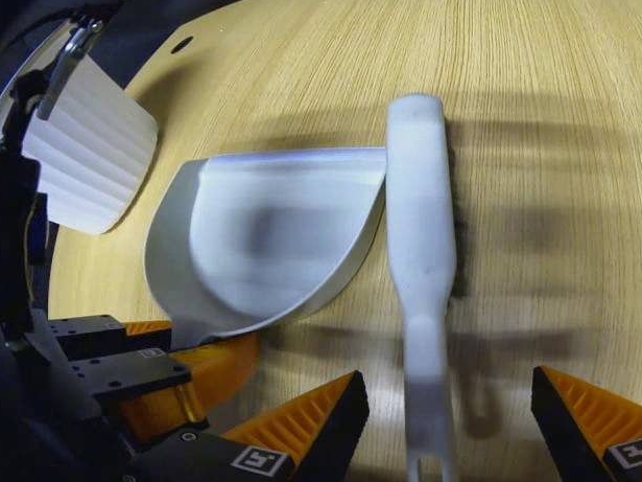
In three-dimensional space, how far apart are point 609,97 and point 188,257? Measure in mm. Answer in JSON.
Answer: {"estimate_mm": 368}
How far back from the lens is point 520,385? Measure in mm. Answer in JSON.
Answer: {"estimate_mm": 148}
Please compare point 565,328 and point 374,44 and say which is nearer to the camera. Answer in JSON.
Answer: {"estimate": "point 565,328"}
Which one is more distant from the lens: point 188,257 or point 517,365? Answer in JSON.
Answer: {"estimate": "point 188,257"}
